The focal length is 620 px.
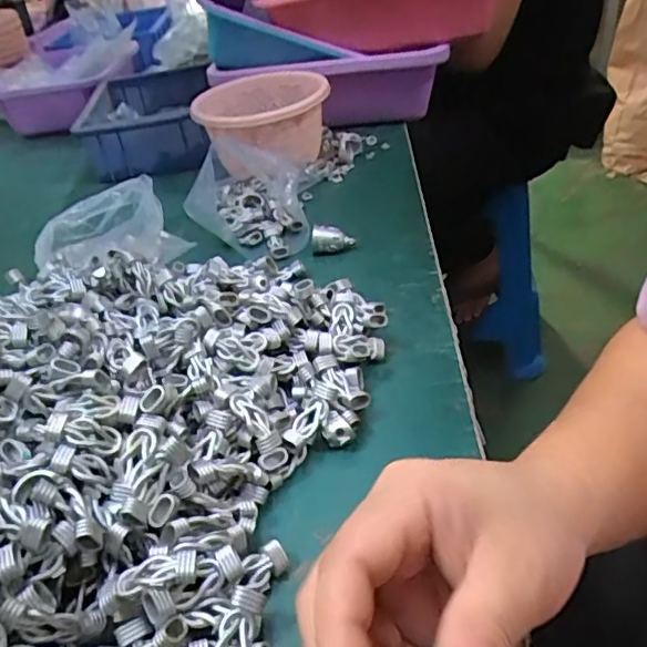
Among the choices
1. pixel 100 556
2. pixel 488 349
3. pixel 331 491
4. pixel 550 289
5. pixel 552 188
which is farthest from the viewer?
pixel 552 188

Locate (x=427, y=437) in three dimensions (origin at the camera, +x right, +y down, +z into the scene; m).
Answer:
(0.060, 0.065, 0.357)

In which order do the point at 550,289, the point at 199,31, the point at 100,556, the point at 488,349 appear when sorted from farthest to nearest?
the point at 550,289
the point at 488,349
the point at 199,31
the point at 100,556

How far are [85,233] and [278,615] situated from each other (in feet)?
1.289

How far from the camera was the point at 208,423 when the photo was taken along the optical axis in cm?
33.9

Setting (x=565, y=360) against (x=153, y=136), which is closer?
(x=153, y=136)

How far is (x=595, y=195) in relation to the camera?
1.927 metres

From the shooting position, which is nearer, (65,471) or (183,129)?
(65,471)

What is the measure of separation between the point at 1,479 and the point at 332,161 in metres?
0.481

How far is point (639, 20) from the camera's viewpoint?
1.681 meters

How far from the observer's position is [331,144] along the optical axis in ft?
2.361

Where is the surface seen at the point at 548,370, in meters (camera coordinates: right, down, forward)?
(0.507, 0.106, 1.394)

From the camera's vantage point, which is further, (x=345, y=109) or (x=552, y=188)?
(x=552, y=188)

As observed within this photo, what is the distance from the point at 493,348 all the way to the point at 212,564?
1111 millimetres

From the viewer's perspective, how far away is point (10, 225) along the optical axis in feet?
2.269

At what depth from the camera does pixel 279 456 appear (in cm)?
34.0

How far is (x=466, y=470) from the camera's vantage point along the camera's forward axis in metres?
0.223

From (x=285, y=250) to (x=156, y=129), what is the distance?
0.875ft

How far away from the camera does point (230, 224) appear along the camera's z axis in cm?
60.2

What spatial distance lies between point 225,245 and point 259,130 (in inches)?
4.74

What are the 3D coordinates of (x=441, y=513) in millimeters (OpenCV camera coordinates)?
(39, 63, 204)

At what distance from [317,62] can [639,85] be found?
1.472 meters

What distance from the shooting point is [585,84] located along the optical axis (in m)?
1.081
